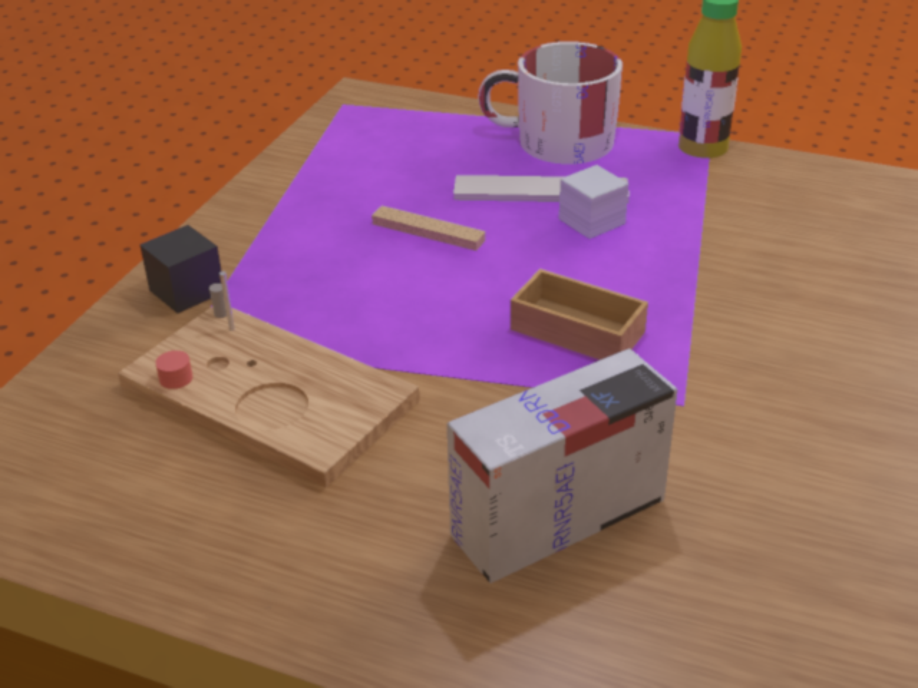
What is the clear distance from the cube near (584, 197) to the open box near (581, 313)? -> ~9.2 cm
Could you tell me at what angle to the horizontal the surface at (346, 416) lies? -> ~0°
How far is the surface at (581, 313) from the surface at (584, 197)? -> ~11.7 cm
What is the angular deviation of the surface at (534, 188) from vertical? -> ~88°
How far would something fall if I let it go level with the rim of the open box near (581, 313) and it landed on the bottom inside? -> ~2.4 cm
